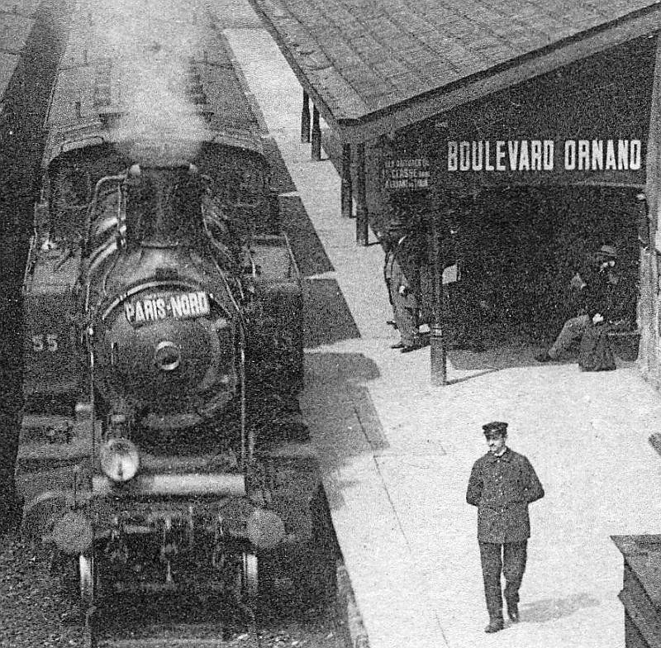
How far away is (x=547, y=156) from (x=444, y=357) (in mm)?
2260

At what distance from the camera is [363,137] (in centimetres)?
1206

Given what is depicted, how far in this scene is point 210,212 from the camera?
33.4 ft

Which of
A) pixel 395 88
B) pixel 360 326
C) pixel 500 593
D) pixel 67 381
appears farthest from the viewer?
pixel 360 326

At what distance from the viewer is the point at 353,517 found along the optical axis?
1017 centimetres

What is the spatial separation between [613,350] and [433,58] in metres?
3.54

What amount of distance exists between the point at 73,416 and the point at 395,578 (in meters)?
3.09

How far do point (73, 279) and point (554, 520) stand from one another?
4321 millimetres

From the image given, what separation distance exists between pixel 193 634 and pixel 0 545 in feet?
6.85

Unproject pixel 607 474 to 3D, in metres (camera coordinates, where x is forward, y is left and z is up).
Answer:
(10.90, -2.33, -1.26)

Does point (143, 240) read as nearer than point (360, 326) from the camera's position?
Yes

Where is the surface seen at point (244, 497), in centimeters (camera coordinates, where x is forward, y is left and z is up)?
(907, 60, -121)

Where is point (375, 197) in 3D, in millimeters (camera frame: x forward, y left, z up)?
(18922, -656, 1847)

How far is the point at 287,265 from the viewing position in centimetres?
1161

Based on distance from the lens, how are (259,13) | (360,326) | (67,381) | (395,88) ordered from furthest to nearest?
(259,13), (360,326), (395,88), (67,381)

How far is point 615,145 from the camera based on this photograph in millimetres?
12695

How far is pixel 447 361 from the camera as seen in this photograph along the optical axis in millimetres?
14055

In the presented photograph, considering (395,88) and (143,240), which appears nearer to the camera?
(143,240)

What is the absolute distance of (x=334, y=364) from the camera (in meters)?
13.8

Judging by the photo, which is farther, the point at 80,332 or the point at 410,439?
the point at 410,439

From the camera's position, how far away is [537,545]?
9578mm

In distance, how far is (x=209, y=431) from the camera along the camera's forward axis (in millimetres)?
9305

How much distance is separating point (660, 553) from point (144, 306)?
392 cm
